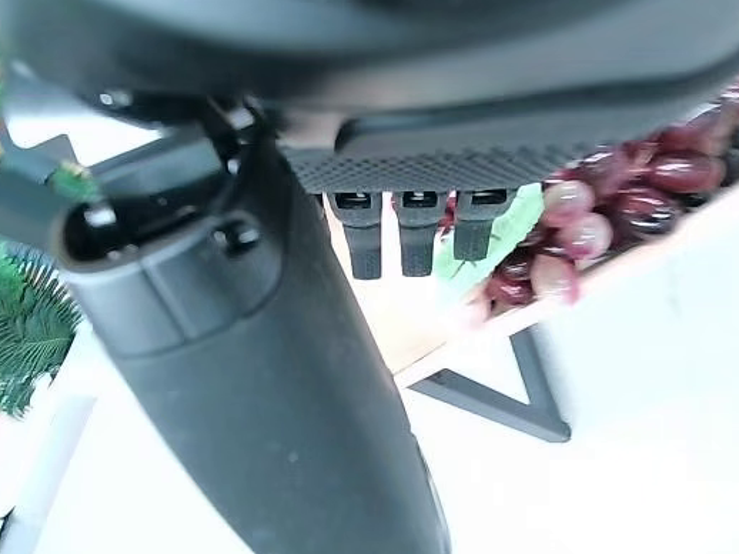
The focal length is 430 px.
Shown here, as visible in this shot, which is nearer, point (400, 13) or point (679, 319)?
point (400, 13)

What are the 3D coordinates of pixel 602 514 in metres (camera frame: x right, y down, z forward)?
(0.279, 0.285, 0.498)

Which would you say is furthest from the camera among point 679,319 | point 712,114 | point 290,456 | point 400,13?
point 679,319

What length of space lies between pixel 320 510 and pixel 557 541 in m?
0.586

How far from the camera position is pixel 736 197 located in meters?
0.220

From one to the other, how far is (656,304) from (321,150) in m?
0.622

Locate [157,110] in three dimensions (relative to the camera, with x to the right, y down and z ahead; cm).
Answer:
(-2.5, -2.0, 5.3)

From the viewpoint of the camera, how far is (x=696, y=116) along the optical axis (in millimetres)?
217

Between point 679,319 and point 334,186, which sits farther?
point 679,319

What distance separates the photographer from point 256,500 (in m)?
0.070

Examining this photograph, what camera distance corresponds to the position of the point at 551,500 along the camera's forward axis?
0.544 m

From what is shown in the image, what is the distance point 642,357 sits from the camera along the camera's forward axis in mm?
543

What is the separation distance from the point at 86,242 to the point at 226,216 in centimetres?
1.8

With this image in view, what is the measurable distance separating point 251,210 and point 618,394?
0.613 meters

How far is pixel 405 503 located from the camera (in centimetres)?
8.4

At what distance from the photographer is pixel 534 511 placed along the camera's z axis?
21.81 inches

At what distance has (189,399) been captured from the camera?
0.059 metres
